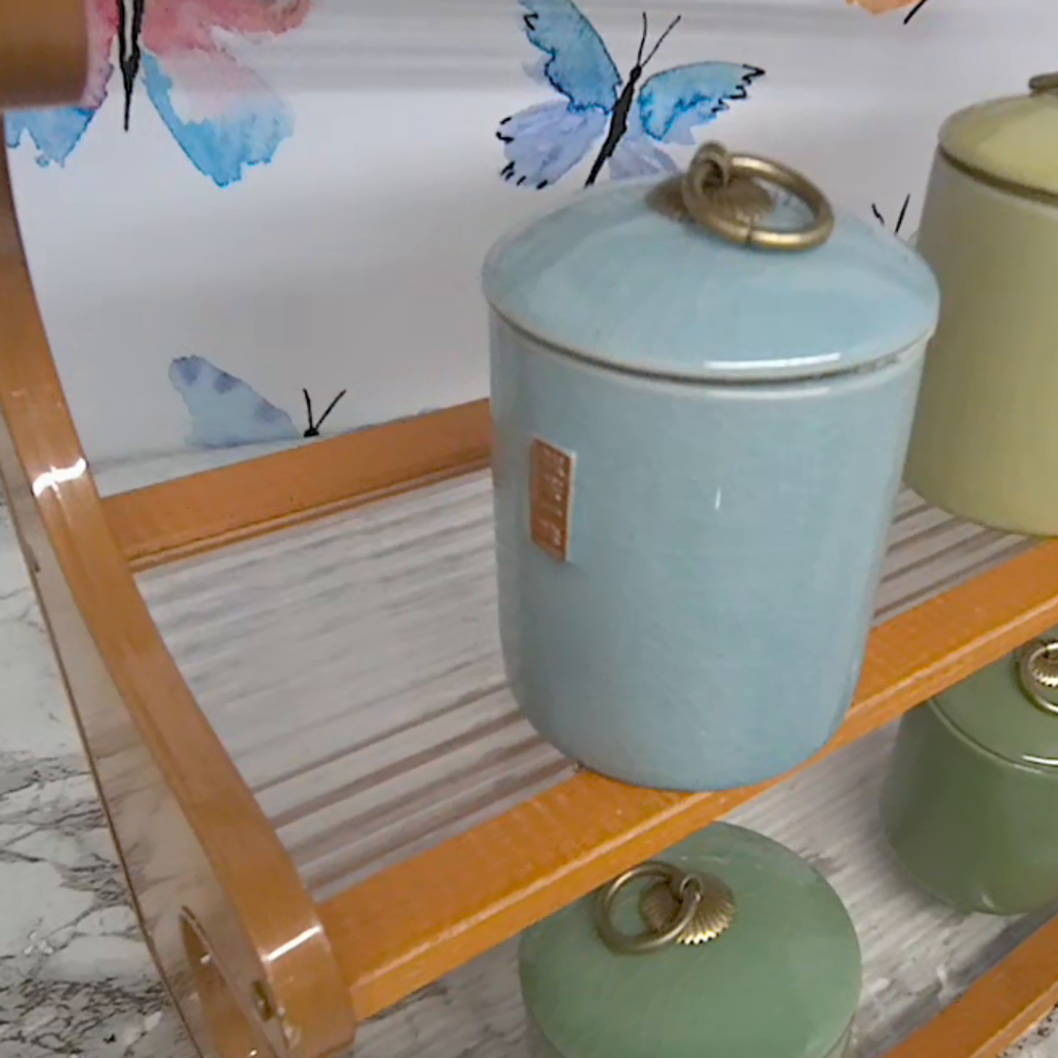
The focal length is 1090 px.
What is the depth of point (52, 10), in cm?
11.3
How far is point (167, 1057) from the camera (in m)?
0.324
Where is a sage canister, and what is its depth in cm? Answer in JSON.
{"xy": [692, 984], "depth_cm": 23.7}
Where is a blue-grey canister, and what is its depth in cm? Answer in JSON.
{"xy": [714, 325], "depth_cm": 16.2}
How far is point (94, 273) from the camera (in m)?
0.472
